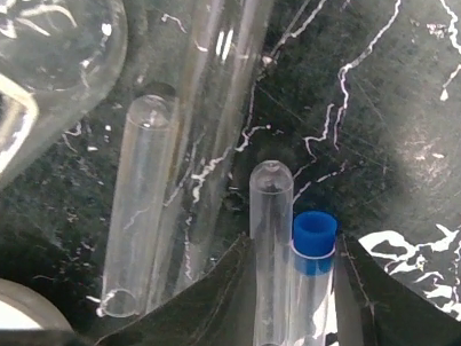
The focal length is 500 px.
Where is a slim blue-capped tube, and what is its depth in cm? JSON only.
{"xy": [315, 223], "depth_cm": 14.8}
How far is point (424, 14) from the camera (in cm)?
12.2
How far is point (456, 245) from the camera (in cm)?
15.5
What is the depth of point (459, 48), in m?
0.126
